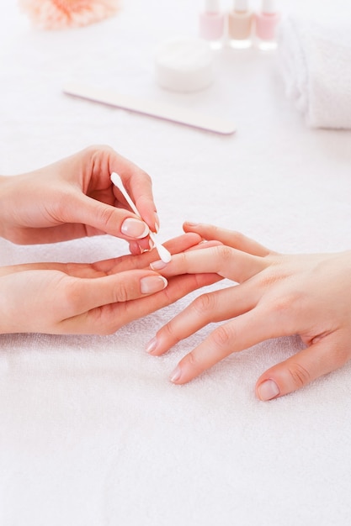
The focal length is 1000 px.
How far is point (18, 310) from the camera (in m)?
0.666
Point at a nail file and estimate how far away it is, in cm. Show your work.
Pixel: (152, 108)
Endpoints: (65, 86), (235, 128)
Size in pixels = sqrt((235 - 65)^2 + (128 - 86)^2) = 175 px
True size: about 16.2 cm
Distance = focal length * true size / size in pixels = 1000 * 16.2 / 175 = 92.6 cm
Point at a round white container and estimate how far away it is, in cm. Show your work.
Pixel: (184, 65)
Endpoints: (156, 67), (212, 61)
Size in pixels = sqrt((212 - 156)^2 + (67 - 61)^2) = 56 px
True size: about 5.4 cm
Distance = focal length * true size / size in pixels = 1000 * 5.4 / 56 = 96.4 cm
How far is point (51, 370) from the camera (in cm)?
66.9
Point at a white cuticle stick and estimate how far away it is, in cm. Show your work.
Pixel: (135, 209)
Endpoints: (112, 172), (168, 262)
Size in pixels = sqrt((168 - 112)^2 + (262 - 172)^2) = 106 px
True size: about 7.3 cm
Distance = focal length * true size / size in pixels = 1000 * 7.3 / 106 = 68.9 cm
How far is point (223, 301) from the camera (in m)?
0.685
